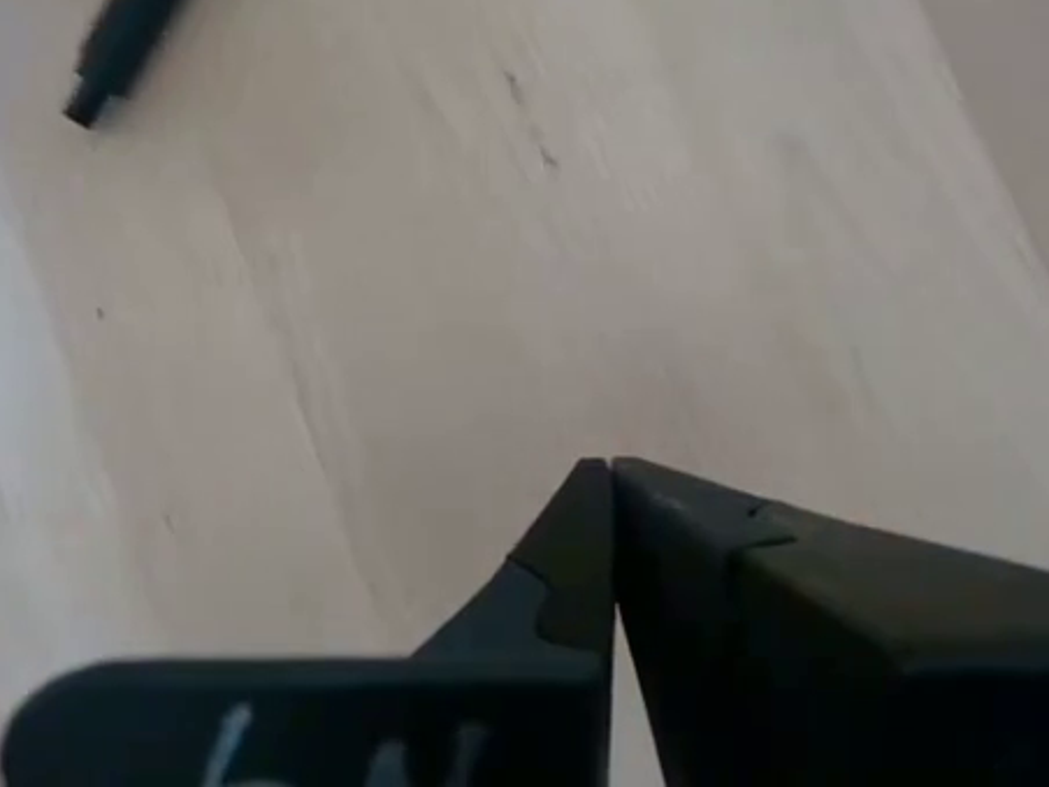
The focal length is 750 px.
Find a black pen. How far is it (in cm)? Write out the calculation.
Position in the image: (126, 31)
Endpoints: (100, 14), (157, 46)
Size in the image = √((157 − 100)² + (46 − 14)²) = 65 px
Physical size ≈ 1.4 cm
Distance from the camera = focal length × physical size ÷ size in the image = 750 × 1.4 ÷ 65 = 16.2 cm
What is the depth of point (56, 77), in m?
0.167
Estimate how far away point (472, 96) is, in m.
0.150
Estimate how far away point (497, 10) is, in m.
0.149
